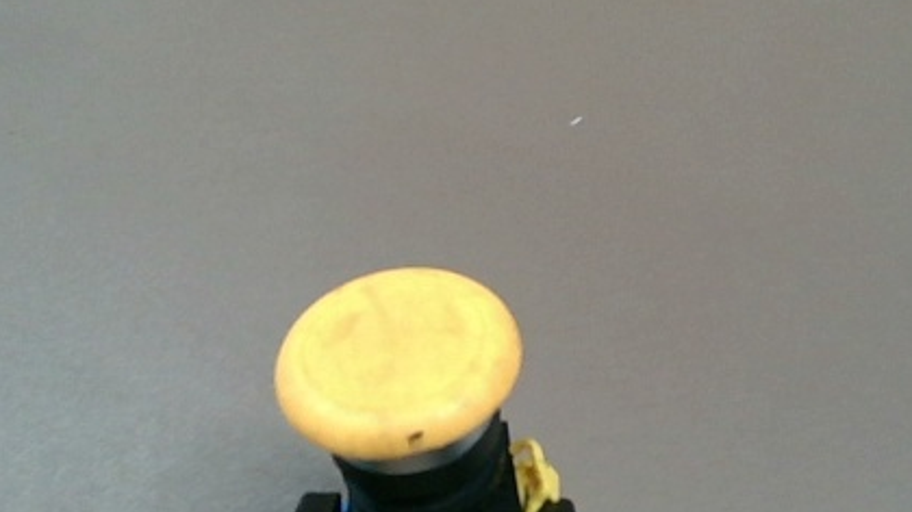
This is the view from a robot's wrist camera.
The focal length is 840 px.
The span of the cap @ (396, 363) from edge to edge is 4 cm.
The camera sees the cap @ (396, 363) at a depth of 12 cm.
